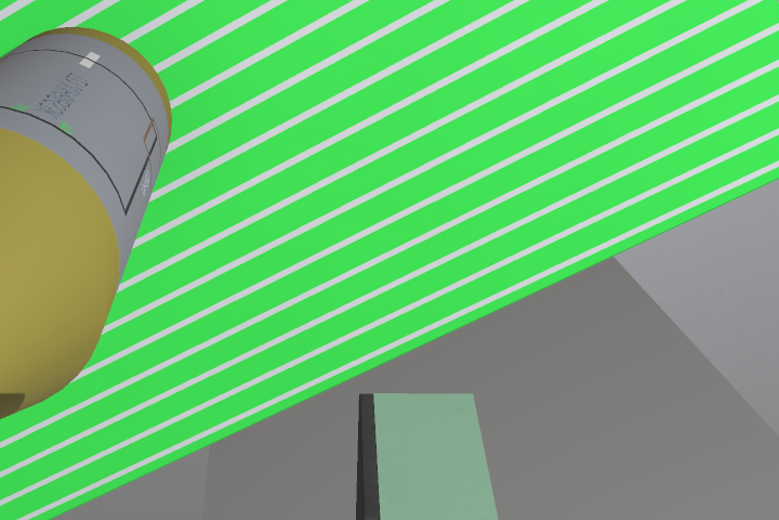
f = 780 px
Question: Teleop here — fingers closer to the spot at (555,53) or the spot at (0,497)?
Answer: spot at (555,53)

